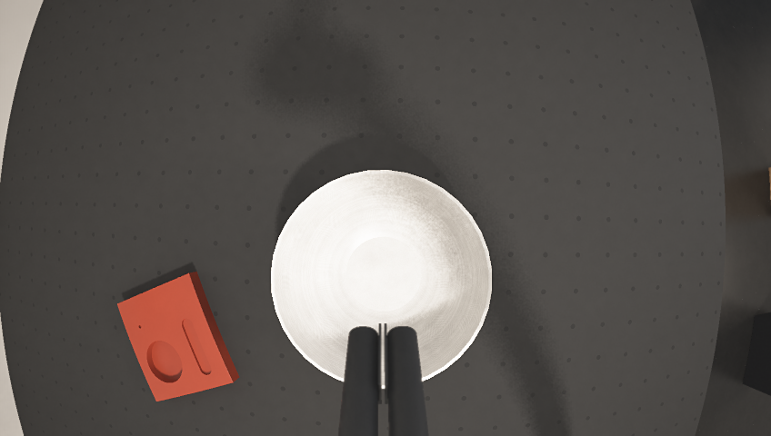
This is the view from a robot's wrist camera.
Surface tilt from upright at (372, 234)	76°
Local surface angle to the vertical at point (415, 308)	73°
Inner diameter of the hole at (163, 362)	5cm
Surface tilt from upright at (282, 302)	11°
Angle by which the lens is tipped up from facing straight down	3°
